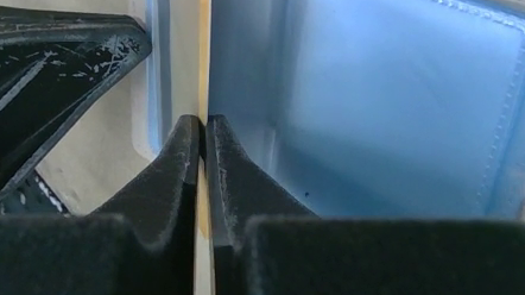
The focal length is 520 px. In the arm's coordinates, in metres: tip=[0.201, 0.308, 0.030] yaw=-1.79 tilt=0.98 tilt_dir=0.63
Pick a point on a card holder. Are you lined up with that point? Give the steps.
Card holder: at (390, 77)
Where the gripper would land, going straight down: (242, 110)
Gap right in the image ~ 0.045 m
Gap up in the image ~ 0.021 m
Image right, in the arm's axes = (cos(yaw), sin(yaw)) = (cos(-1.79), sin(-1.79)) = (-0.217, -0.976)
Image up, in the arm's axes = (-sin(yaw), cos(yaw)) = (0.976, -0.217)
Move = gap right * image right + gap up * image up = 0.045 * (-0.217, -0.976) + 0.021 * (0.976, -0.217) = (0.011, -0.048) m
Target = tip + move = (0.201, 0.308) + (0.011, -0.048) = (0.212, 0.260) m
Length of the move = sqrt(0.011**2 + (-0.048)**2) = 0.049 m
Lined up (within 0.02 m)? 0.049 >= 0.02, so no
